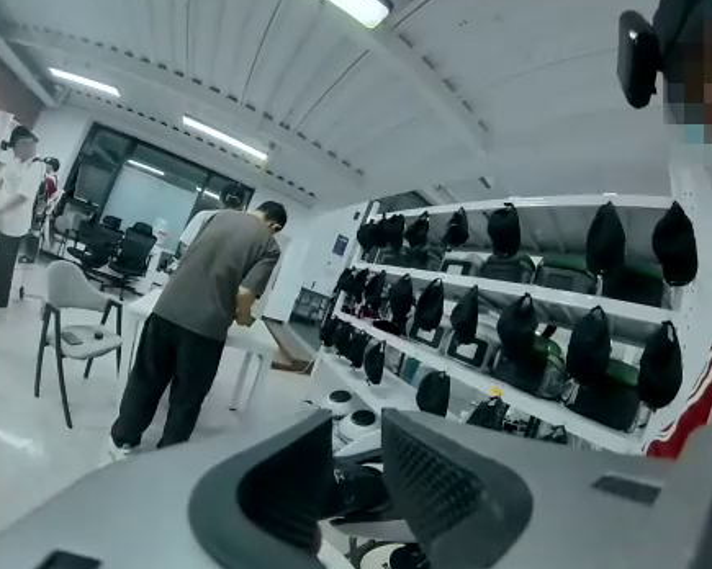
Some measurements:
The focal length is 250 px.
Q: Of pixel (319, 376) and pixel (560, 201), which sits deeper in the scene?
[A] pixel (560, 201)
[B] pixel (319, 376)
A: [B] pixel (319, 376)
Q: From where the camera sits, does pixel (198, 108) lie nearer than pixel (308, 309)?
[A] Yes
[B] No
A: [A] Yes
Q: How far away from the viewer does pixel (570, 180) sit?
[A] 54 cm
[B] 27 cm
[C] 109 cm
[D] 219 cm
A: [D] 219 cm
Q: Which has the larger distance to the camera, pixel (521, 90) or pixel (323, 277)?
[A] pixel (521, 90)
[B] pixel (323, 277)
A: [B] pixel (323, 277)
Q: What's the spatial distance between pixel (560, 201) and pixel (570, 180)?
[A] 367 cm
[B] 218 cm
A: [B] 218 cm
